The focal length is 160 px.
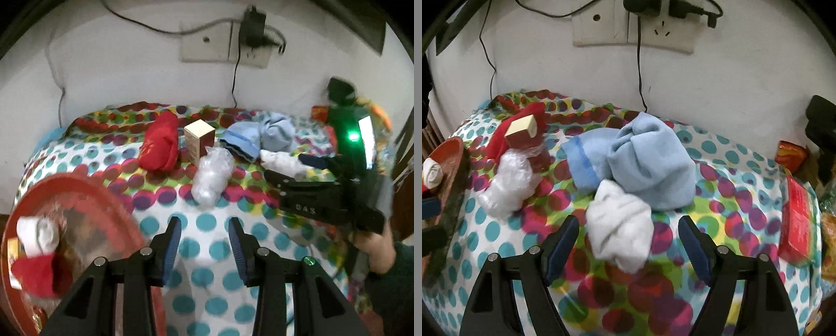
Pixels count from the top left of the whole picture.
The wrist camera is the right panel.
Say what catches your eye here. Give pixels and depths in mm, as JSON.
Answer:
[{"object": "dotted desk", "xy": [719, 186], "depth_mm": 159}]

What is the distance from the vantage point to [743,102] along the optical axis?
162mm

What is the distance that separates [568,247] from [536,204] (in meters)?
0.080

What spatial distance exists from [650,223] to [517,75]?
0.370 metres

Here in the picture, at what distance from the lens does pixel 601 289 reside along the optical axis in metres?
0.097

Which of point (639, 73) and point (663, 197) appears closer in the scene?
point (663, 197)

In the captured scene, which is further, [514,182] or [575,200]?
[575,200]

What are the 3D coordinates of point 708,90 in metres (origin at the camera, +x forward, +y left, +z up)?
(0.173, -0.108, 0.116)

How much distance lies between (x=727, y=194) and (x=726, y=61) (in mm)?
166

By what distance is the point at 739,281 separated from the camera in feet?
0.307

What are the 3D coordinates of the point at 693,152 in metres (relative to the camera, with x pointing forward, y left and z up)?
(0.192, -0.084, 0.030)

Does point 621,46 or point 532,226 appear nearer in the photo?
point 532,226

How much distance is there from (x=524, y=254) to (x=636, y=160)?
89 mm

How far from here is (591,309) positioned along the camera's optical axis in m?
0.086

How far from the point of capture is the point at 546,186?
15.5cm

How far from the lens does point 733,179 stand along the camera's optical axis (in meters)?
0.166

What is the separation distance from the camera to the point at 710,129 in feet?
0.704

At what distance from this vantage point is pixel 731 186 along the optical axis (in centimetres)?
15.9
